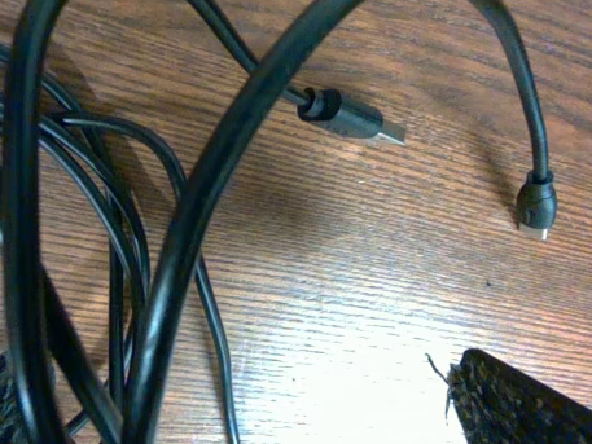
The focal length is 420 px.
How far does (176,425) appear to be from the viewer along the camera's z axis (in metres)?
0.12

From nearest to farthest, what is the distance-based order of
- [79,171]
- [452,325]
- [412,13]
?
1. [79,171]
2. [412,13]
3. [452,325]

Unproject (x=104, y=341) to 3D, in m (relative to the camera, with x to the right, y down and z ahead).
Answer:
(-0.052, 0.032, 0.110)

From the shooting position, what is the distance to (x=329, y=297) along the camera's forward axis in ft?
0.42

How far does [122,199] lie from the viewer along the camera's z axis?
0.339ft

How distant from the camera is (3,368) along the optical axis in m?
0.07

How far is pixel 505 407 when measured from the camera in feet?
0.28

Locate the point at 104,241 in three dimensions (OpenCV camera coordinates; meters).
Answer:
(-0.050, 0.005, 0.107)

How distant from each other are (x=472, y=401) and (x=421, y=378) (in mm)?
48

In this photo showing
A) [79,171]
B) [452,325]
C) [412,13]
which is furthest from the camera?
[452,325]

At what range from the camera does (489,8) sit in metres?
0.12

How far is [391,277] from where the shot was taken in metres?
0.13

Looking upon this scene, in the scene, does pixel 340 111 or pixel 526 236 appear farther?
pixel 526 236

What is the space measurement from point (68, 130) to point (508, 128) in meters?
0.13

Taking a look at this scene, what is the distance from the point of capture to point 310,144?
0.12 m

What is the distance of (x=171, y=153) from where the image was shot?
0.11 metres

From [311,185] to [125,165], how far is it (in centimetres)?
5.1

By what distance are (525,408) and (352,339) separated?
5.9 centimetres

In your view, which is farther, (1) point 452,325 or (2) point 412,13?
(1) point 452,325

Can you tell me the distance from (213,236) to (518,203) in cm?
9.9

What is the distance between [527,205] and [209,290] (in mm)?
103

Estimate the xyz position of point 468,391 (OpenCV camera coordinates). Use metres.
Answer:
(0.039, 0.039, 0.099)
